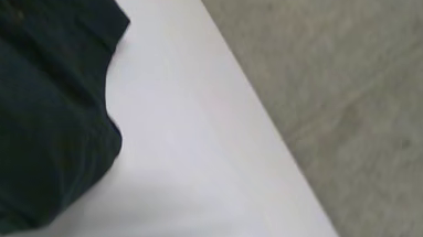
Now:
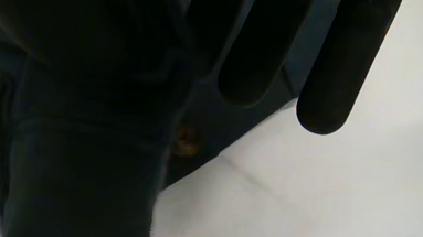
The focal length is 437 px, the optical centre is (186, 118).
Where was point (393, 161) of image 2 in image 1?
out of view
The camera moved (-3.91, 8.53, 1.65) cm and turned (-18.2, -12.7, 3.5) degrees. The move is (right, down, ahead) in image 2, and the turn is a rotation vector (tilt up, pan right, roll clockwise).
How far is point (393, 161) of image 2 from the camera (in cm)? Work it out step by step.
Same point in image 1: out of view, so can't triangulate
Depth by eye ~ 33.3 cm
